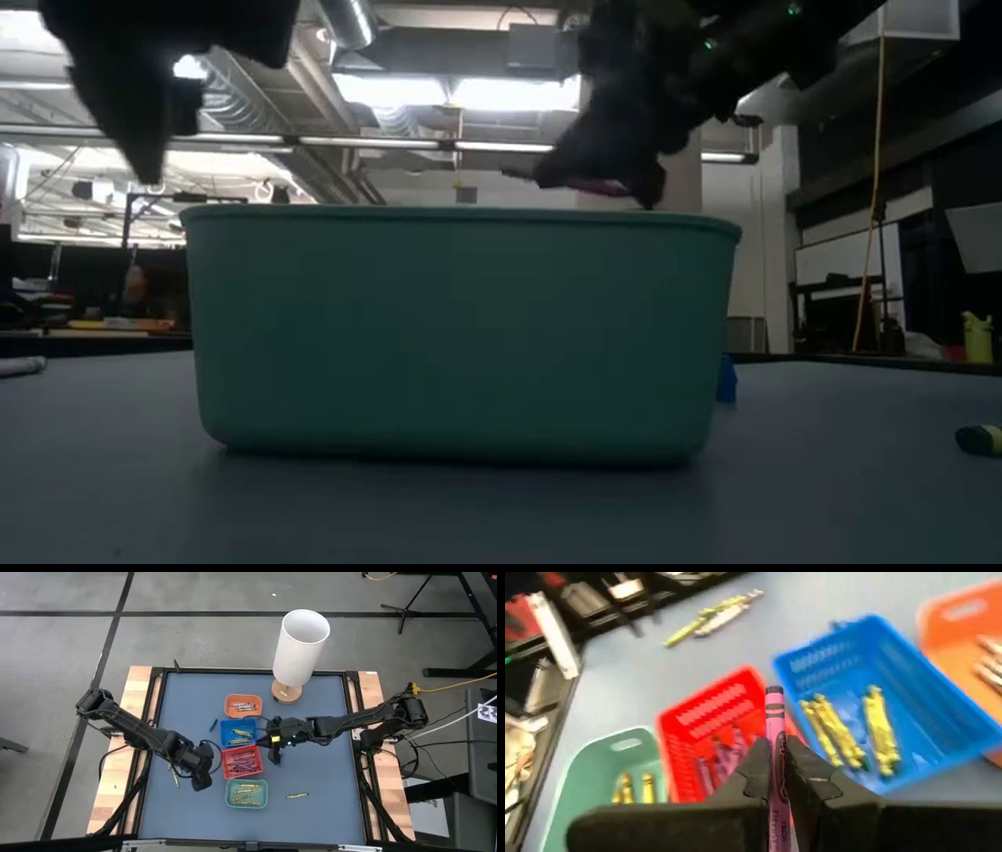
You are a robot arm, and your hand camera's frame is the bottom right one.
Query: Figure out whether the purple crayon located at (774, 720) or point (775, 635) is nearer the camera.
Result: The purple crayon located at (774, 720).
Query: Depth of point (612, 642) minus depth of point (806, 784), in cm? Don't use digits.
Result: Thirty-nine centimetres.
Query: How far does point (936, 717) lie from the point of view of this shot, in cm? Don't use digits.
Result: Twenty-one centimetres.
Query: Determine the distance from the purple crayon located at (774, 720) to point (772, 608). (in cm) Don't use digits.
Result: Thirty-two centimetres.
Query: Report the depth value at point (772, 608). (in cm) Don't use digits.
Result: Thirty-eight centimetres.
Query: camera to point (801, 625) distance pls
(in cm) Don't use digits.
Result: Thirty-four centimetres.
Query: What's the depth of point (729, 771) in this frame, in cm? Don't use digits.
Result: Twenty-five centimetres.
Query: I want to know how far point (936, 717) is from point (612, 642). (in cm) Don't use digits.
Result: Fifty-one centimetres.
